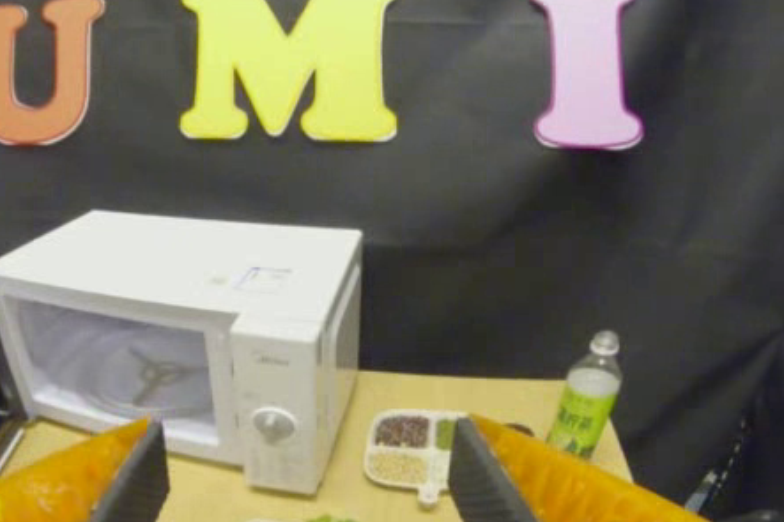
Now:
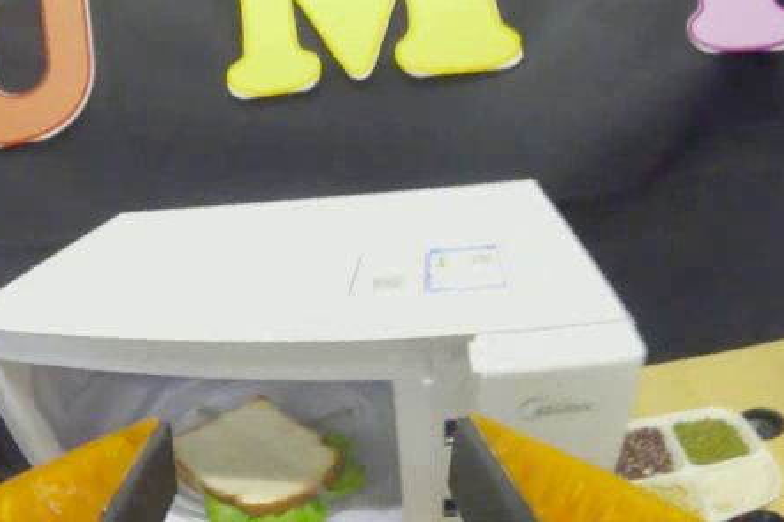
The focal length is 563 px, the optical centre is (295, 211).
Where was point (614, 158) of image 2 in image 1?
[457, 220]
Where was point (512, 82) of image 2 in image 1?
[386, 152]
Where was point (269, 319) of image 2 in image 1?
[143, 292]
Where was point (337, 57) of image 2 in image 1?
[259, 117]
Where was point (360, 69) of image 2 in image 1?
[274, 128]
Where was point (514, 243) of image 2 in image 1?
[301, 271]
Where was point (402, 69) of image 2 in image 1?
[305, 133]
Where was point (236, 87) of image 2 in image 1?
[186, 129]
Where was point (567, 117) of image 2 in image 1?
[423, 185]
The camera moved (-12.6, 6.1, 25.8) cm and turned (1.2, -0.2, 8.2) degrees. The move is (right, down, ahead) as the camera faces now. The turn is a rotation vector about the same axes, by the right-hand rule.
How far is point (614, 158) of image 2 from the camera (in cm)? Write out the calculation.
In image 1: (457, 220)
Lens distortion: too large to triangulate
Estimated depth ≈ 59.2 cm
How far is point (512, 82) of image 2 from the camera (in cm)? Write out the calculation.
In image 1: (386, 152)
Lens distortion: too large to triangulate
Estimated depth ≈ 60.9 cm
